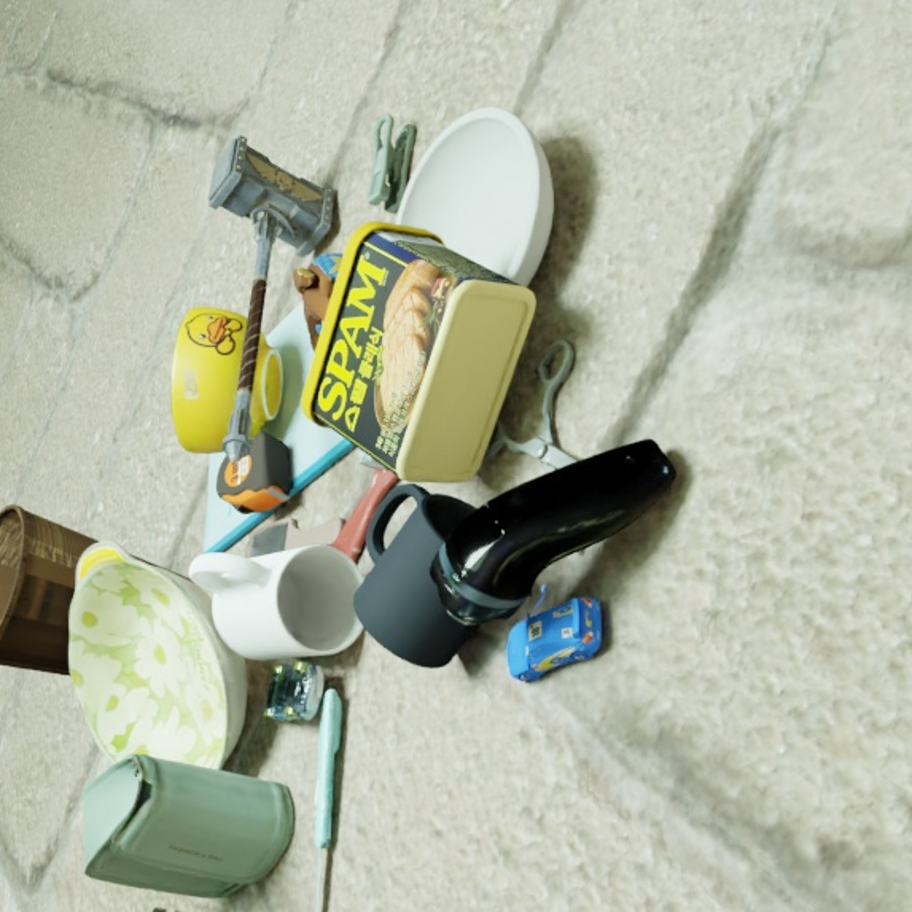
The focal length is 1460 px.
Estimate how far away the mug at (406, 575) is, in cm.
87.5
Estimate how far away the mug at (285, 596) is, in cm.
100.4
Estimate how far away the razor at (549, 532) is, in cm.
78.0
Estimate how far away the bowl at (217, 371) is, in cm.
115.8
